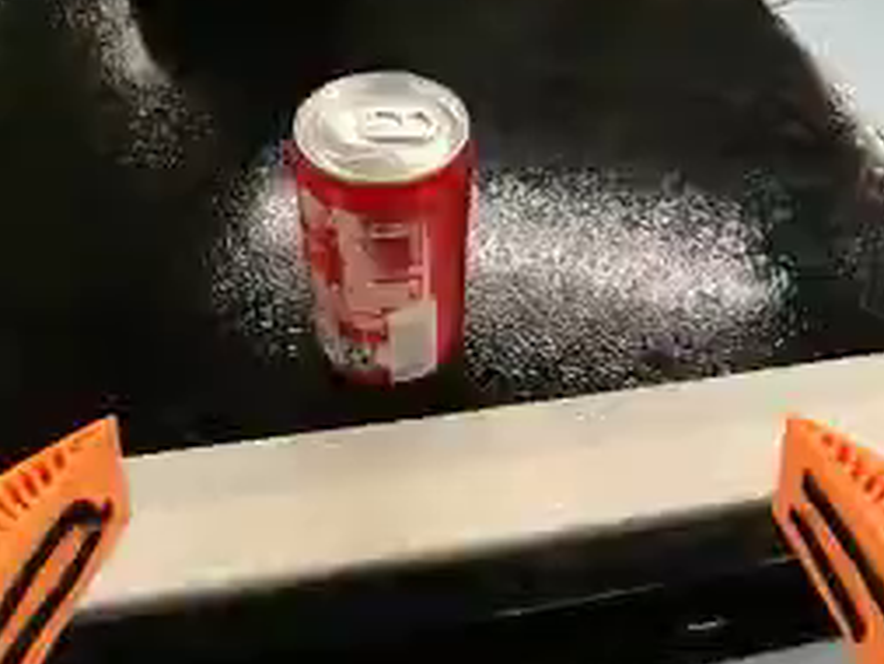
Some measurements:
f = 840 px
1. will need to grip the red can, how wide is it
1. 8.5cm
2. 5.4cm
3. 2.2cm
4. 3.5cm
2
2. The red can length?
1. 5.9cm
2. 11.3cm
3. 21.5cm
2
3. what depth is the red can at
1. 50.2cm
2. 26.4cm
2
